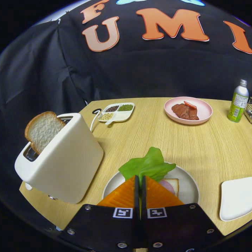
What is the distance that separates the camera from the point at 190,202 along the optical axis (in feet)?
0.497

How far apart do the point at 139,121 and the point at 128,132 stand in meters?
0.078

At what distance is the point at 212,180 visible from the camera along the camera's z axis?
18.4cm

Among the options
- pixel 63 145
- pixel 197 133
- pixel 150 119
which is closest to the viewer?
pixel 63 145

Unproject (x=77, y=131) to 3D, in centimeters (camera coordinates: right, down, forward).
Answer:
(-10.4, 1.3, 23.0)

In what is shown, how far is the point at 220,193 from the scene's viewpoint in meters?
0.147

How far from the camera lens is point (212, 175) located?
0.640 ft

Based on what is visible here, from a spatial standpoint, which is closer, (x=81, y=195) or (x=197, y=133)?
(x=81, y=195)

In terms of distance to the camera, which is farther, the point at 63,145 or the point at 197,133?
the point at 197,133

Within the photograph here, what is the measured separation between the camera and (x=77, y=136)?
0.231m

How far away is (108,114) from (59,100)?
0.648 metres

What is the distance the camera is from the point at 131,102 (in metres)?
0.571

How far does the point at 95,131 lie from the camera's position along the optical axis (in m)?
0.462

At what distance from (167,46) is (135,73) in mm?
292

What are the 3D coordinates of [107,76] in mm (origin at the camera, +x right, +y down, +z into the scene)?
(-148, -422, 795)

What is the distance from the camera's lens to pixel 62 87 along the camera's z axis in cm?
85.0

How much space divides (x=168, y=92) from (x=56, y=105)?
2.944ft
